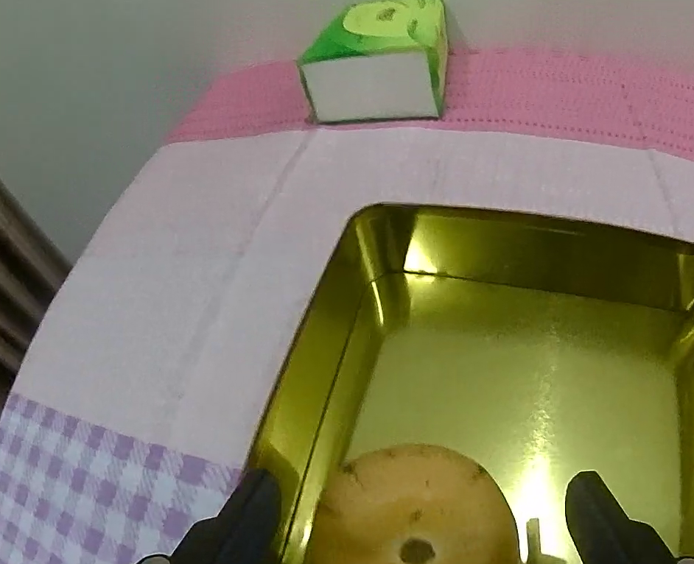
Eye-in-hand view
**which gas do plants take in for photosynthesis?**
carbon dioxide

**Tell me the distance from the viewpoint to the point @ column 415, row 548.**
Approximately 10.2 cm.

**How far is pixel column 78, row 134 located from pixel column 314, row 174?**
Approximately 54.2 cm.

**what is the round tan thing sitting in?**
a shiny gold metal tray

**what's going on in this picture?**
a gripper is reaching over a shiny gold tray with a round tan object in it, on a table with a pink, white and purple checked covering and a green and white box near the back.

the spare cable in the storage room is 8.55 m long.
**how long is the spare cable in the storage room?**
8.55 m

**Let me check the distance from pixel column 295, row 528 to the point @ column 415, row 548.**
Approximately 7.4 cm.

